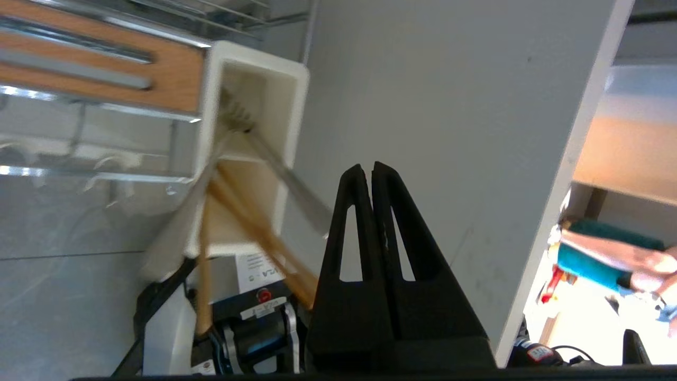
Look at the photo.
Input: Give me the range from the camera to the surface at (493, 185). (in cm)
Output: 17.9 cm
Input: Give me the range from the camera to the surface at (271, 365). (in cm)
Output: 83.1 cm
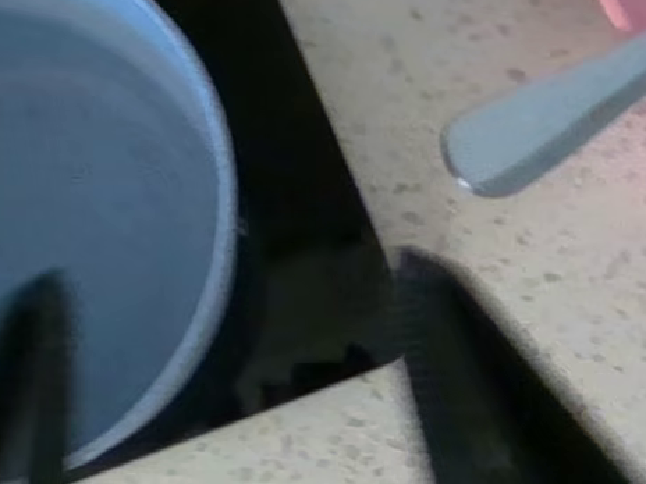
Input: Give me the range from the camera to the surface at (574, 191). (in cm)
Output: 23.1 cm
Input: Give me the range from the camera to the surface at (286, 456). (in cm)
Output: 21.8 cm
